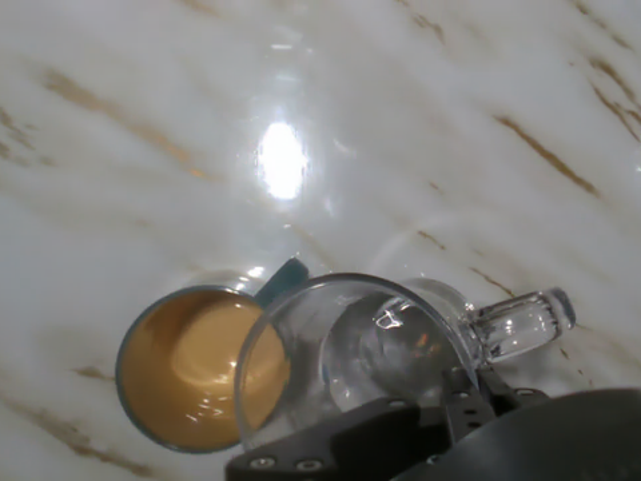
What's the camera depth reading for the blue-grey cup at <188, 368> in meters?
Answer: approximately 0.40 m
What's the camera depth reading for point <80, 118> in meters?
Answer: approximately 0.41 m
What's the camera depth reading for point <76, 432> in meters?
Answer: approximately 0.40 m
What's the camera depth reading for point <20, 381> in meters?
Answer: approximately 0.40 m
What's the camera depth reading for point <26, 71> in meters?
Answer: approximately 0.41 m
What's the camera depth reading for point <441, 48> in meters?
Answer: approximately 0.41 m
